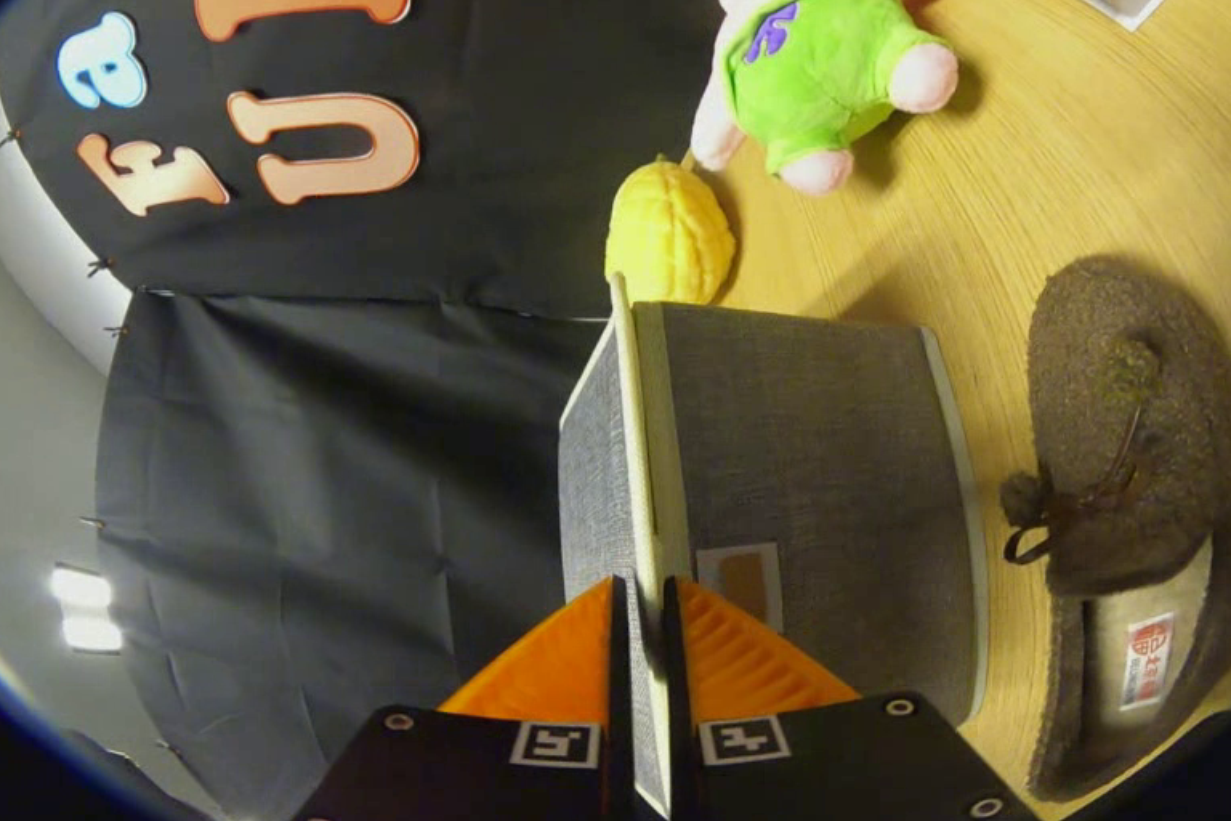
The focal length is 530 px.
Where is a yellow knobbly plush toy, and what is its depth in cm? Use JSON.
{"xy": [669, 249], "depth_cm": 44.4}
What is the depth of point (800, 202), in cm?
39.2
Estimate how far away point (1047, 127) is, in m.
0.17
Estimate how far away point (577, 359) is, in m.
1.05
